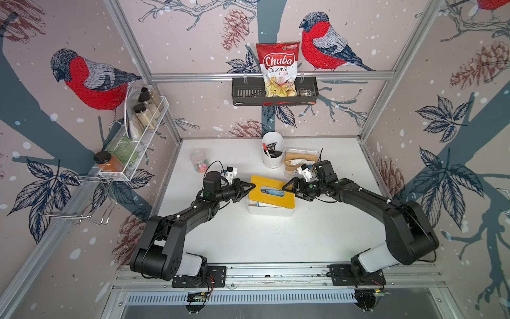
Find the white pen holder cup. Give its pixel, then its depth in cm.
(272, 142), 105.3 cm
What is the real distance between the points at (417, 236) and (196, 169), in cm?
95.5
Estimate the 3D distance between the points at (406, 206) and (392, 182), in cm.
63.1
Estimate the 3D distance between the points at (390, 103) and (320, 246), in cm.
82.9
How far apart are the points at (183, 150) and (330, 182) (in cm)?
88.6
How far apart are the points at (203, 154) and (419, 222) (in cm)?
89.8
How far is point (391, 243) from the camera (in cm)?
47.1
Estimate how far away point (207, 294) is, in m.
0.707
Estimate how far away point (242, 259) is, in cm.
79.3
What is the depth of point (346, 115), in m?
1.189
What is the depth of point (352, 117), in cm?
120.8
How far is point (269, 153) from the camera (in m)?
1.040
